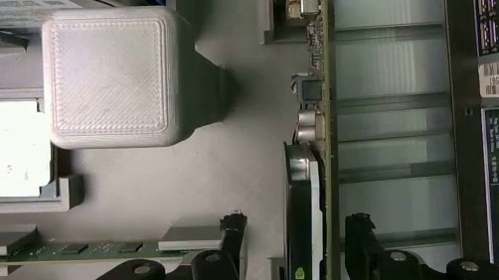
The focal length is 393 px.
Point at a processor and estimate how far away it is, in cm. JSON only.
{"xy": [5, 151], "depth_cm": 20.0}
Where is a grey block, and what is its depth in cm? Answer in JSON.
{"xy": [115, 76], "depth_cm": 7.7}
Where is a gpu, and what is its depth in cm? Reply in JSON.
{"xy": [308, 162], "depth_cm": 14.7}
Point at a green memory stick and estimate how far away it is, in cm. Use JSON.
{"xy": [66, 246], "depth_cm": 20.8}
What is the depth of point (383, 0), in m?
0.22
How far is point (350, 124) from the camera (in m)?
0.23
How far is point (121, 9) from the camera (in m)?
0.08
